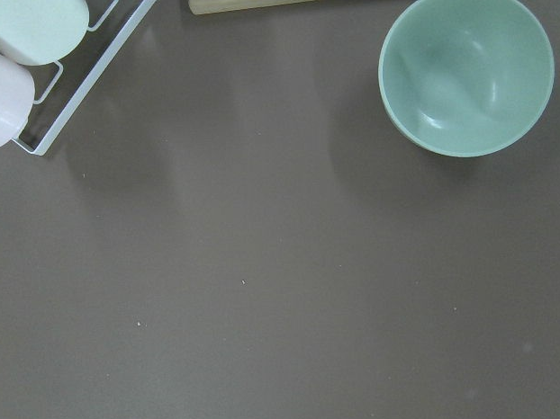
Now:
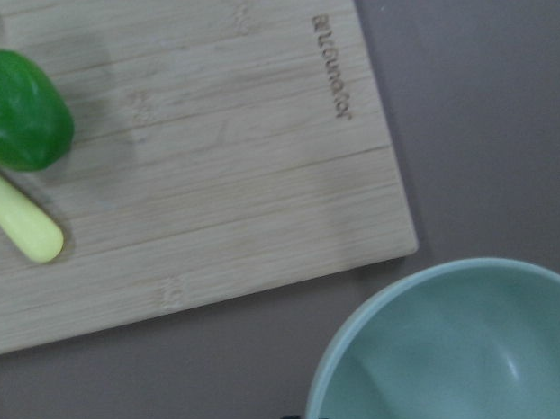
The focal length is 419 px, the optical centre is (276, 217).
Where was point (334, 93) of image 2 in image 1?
out of view
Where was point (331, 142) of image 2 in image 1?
out of view
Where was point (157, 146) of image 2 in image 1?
out of view
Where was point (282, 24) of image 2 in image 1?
out of view
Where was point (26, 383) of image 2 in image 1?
[289, 26]
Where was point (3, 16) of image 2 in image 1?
out of view
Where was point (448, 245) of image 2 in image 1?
out of view
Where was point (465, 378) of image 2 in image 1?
out of view
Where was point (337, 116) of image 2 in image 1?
out of view
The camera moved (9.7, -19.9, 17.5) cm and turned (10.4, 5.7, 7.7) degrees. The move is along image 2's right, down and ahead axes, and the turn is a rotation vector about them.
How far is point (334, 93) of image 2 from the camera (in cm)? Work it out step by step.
Match in image 1: out of view, so can't triangulate
Depth ≈ 25.7 cm
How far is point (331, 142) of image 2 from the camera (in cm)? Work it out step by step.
Match in image 1: out of view, so can't triangulate
Depth ≈ 25.1 cm
